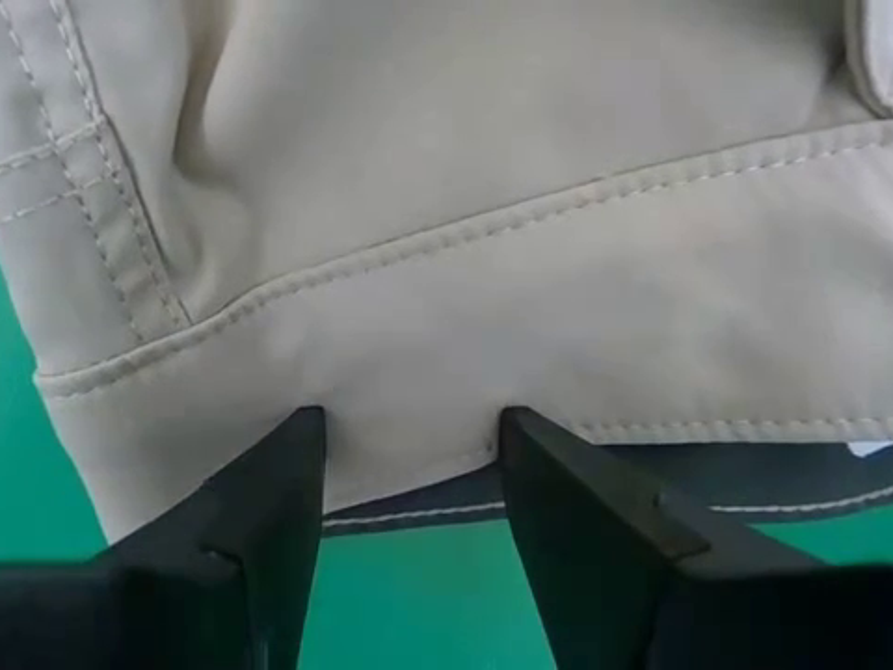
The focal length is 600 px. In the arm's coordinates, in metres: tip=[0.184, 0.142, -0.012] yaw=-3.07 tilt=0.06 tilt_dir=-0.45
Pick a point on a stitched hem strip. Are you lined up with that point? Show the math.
Stitched hem strip: at (410, 419)
Where the gripper would land: (418, 436)
Gap right in the image ~ -0.002 m
Gap up in the image ~ 0.003 m
Image right, in the arm's axes = (cos(yaw), sin(yaw)) = (cos(-3.07), sin(-3.07)) = (-0.997, -0.072)
Image up, in the arm's axes = (-sin(yaw), cos(yaw)) = (0.072, -0.997)
Move = gap right * image right + gap up * image up = -0.002 * (-0.997, -0.072) + 0.003 * (0.072, -0.997) = (0.002, -0.003) m
Goal = tip + move = (0.184, 0.142) + (0.002, -0.003) = (0.186, 0.139) m
Distance to move = sqrt(0.002**2 + (-0.003)**2) = 0.004 m
Lined up (within 0.02 m)? 0.004 < 0.02, so yes
